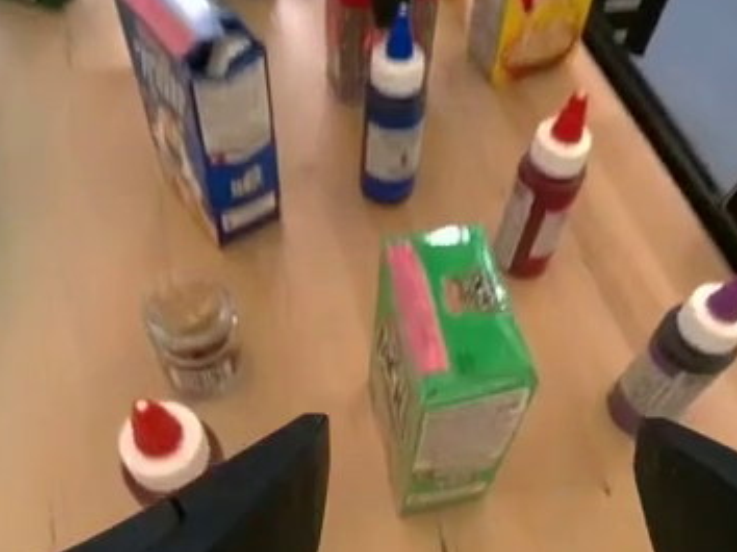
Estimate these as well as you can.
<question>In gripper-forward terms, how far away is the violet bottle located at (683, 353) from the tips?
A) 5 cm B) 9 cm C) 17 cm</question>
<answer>C)</answer>
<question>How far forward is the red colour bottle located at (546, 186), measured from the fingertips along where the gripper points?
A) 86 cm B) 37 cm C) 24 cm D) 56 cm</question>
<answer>C)</answer>
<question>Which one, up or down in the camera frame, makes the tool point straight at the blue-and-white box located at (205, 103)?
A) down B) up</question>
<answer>B)</answer>
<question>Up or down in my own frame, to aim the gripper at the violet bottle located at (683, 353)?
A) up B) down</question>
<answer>B)</answer>
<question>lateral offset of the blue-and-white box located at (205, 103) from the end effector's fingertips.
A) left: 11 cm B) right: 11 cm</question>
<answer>A)</answer>
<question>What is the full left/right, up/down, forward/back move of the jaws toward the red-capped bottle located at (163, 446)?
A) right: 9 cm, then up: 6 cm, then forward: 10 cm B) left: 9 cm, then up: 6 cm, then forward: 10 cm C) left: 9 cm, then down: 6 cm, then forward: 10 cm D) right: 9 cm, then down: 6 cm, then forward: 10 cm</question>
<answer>C)</answer>
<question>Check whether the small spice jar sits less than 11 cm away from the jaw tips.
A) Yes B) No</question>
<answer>B)</answer>
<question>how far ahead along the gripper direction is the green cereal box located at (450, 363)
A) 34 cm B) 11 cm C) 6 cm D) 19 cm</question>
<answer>B)</answer>
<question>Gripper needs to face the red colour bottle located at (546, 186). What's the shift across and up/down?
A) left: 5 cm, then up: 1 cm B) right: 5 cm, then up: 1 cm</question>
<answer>B)</answer>
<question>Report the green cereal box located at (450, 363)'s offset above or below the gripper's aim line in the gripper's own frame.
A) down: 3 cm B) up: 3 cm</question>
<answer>A)</answer>
